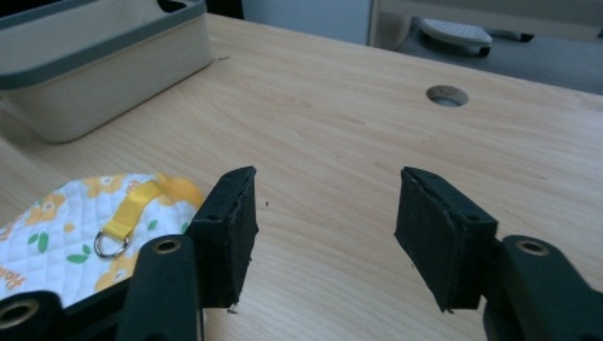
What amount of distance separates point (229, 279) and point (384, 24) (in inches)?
61.87

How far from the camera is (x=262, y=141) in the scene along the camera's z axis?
33.1 centimetres

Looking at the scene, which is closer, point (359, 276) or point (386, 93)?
point (359, 276)

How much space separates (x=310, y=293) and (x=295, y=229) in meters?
0.054

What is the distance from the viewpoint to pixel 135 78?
0.373m

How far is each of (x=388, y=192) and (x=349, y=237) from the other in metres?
0.060

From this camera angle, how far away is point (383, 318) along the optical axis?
19.8cm

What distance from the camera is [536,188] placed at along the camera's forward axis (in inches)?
10.56

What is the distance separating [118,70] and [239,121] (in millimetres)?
149

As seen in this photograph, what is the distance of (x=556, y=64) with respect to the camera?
1468mm

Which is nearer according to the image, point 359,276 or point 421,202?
point 421,202

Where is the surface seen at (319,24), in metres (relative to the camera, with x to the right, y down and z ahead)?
(0.087, -0.691, 1.463)

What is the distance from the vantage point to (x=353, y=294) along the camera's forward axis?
210 millimetres

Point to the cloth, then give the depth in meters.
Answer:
[78,219], 0.217 meters

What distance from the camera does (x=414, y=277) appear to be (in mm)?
217

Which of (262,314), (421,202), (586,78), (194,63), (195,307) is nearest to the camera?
(195,307)

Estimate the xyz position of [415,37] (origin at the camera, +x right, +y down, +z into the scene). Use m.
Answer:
(0.659, -0.761, 1.764)

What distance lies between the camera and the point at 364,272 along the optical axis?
0.726 ft
